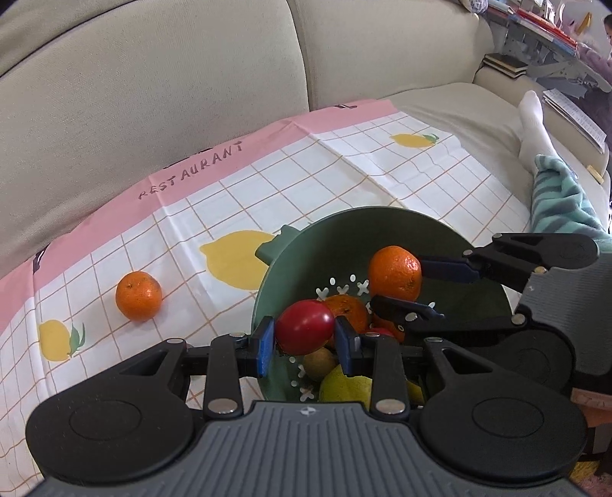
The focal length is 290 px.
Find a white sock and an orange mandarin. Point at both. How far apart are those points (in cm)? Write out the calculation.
White sock: pixel (534, 122), depth ≈ 44.0 cm
Orange mandarin: pixel (395, 272), depth ≈ 18.7 cm
Difference across the image ≈ 55.0 cm
Depth difference = 44.0 - 18.7 = 25.3 cm
Total distance = sqrt(difference across the image^2 + depth difference^2) = sqrt(55.0^2 + 25.3^2) = 60.5 cm
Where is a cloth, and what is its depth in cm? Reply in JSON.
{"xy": [344, 161], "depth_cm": 36.0}
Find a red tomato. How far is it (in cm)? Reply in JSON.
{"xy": [305, 332], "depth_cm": 13.8}
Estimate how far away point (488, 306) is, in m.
0.202
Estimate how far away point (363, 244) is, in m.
0.239
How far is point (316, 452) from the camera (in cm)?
4.8
